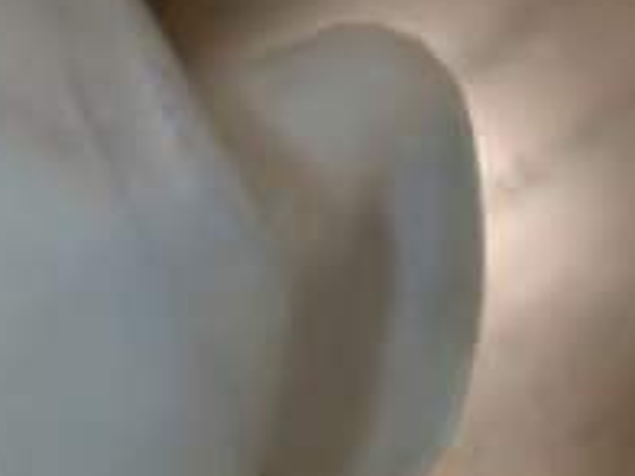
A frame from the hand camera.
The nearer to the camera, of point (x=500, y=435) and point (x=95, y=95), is point (x=95, y=95).
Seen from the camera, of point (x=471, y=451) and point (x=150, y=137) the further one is point (x=471, y=451).
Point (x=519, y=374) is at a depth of 0.148 metres.
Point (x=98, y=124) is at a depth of 0.107 metres.
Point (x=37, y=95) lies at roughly 0.109 metres from the camera.
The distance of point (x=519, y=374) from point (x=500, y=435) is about 0.011 metres.
